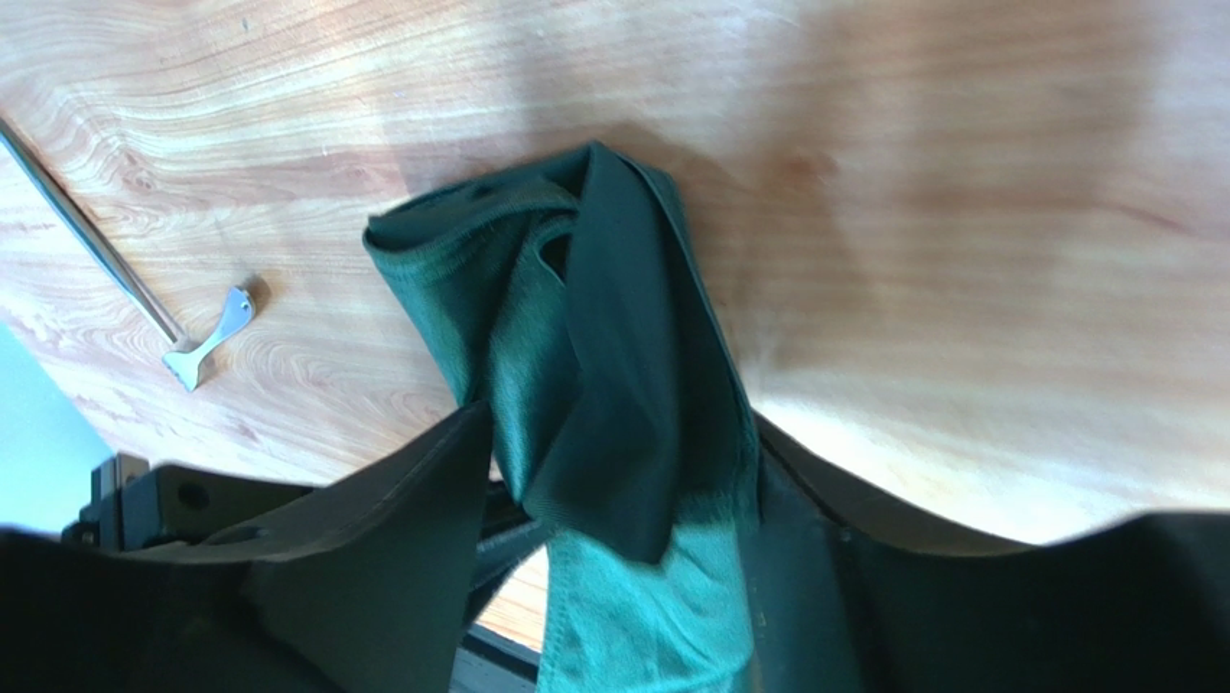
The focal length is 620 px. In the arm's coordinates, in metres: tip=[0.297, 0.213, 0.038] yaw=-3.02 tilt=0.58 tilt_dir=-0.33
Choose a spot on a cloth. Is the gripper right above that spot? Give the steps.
Cloth: pixel (536, 266)
Where the gripper would land: (604, 415)
Error right in the picture ~ -0.019 m
Error up in the picture ~ 0.035 m
Picture right, in the arm's axes = (cos(yaw), sin(yaw)) = (cos(-3.02), sin(-3.02)) = (-0.993, -0.121)
Picture up, in the arm's axes = (-sin(yaw), cos(yaw)) = (0.121, -0.993)
Move = error right * picture right + error up * picture up = -0.019 * (-0.993, -0.121) + 0.035 * (0.121, -0.993) = (0.023, -0.032) m
Goal = tip + move = (0.297, 0.213) + (0.023, -0.032) = (0.320, 0.181) m
Length of the move = sqrt(0.023**2 + (-0.032)**2) = 0.039 m
Lined up (within 0.02 m)? 0.039 >= 0.02, so no
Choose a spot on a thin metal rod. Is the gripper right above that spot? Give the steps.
Thin metal rod: pixel (57, 198)
Where the gripper would land: (604, 415)
Error right in the picture ~ -0.329 m
Error up in the picture ~ -0.019 m (as if seen from straight overhead; perspective puts the point's pixel above the landing spot)
Picture right, in the arm's axes = (cos(yaw), sin(yaw)) = (cos(-3.02), sin(-3.02)) = (-0.993, -0.121)
Picture up, in the arm's axes = (-sin(yaw), cos(yaw)) = (0.121, -0.993)
Move = error right * picture right + error up * picture up = -0.329 * (-0.993, -0.121) + (-0.019) * (0.121, -0.993) = (0.324, 0.059) m
Goal = tip + move = (0.297, 0.213) + (0.324, 0.059) = (0.621, 0.272) m
Length of the move = sqrt(0.324**2 + 0.059**2) = 0.329 m
Lined up (within 0.02 m)? 0.329 >= 0.02, so no
